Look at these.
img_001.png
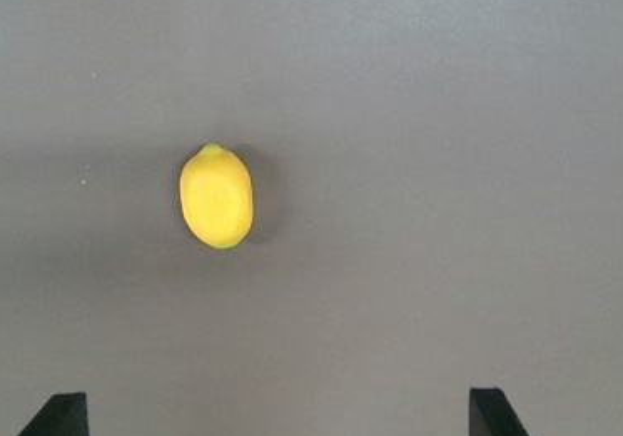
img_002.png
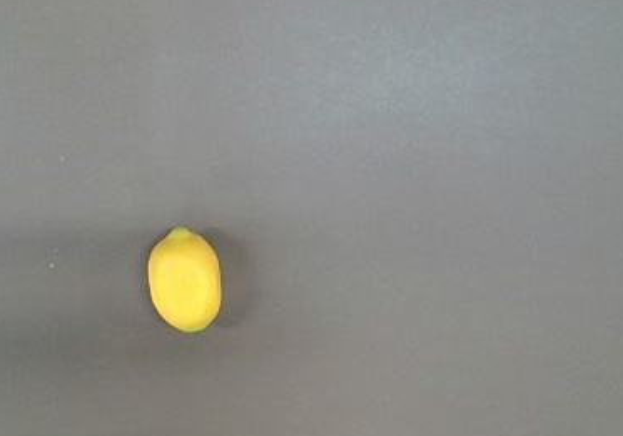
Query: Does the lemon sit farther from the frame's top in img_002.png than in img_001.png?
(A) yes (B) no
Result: A
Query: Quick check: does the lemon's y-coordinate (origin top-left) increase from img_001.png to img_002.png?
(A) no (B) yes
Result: B
